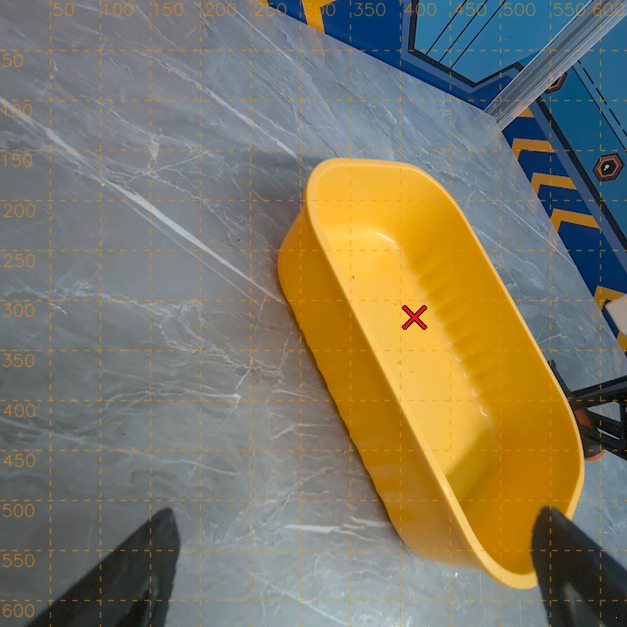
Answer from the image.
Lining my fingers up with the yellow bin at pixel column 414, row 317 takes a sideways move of 49 mm right.
